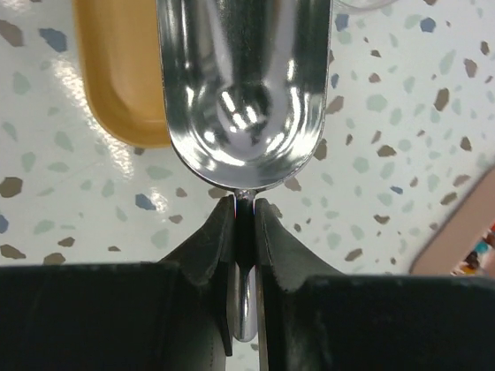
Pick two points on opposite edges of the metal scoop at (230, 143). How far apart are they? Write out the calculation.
Actual size ~ 5.4 cm
Opposite edges: (172, 143), (316, 143)
Size in pixels = 316 - 172 = 144 px
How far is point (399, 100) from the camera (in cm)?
31.2
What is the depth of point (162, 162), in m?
0.28
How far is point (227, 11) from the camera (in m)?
0.12
